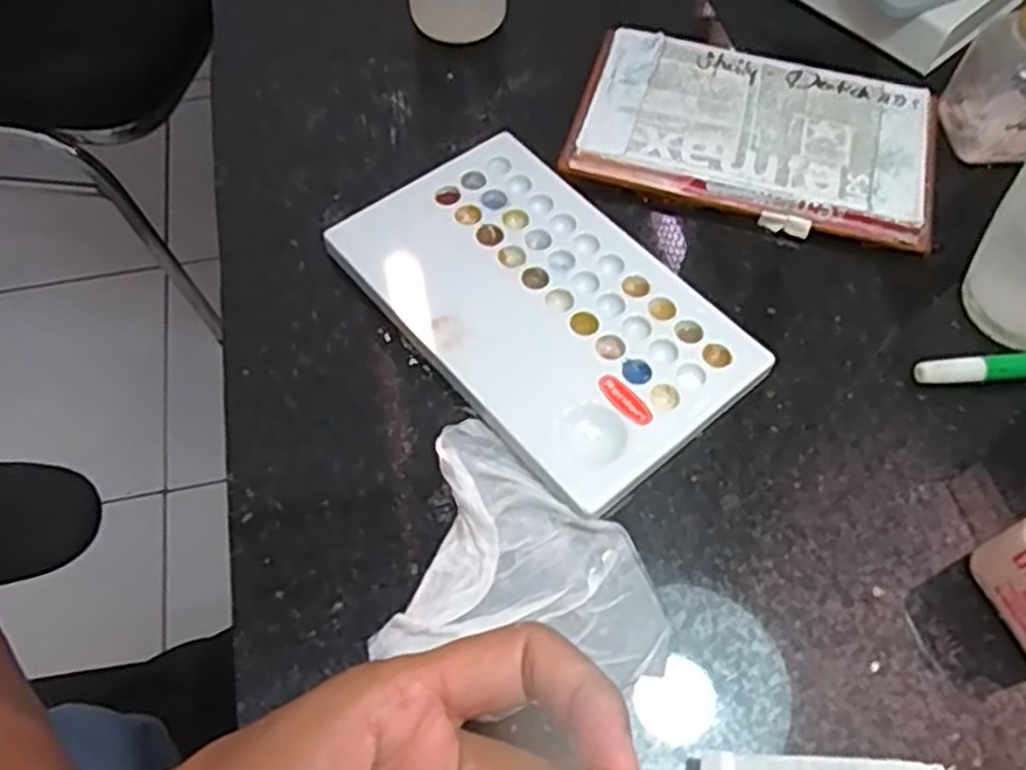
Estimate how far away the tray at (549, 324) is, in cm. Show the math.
Endpoints: (415, 179), (683, 447)
Actual size ≈ 14.4 cm
Size in pixels = sqrt((683 - 415)^2 + (447 - 179)^2) = 379 px
Focal length ≈ 790 px
Distance from the camera = focal length * actual size / size in pixels = 790 * 14.4 / 379 = 30.0 cm
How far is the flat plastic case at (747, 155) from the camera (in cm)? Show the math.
Endpoints: (580, 100), (933, 174)
Actual size ≈ 15.7 cm
Size in pixels = sqrt((933 - 580)^2 + (174 - 100)^2) = 361 px
Distance from the camera = focal length * actual size / size in pixels = 790 * 15.7 / 361 = 34.4 cm
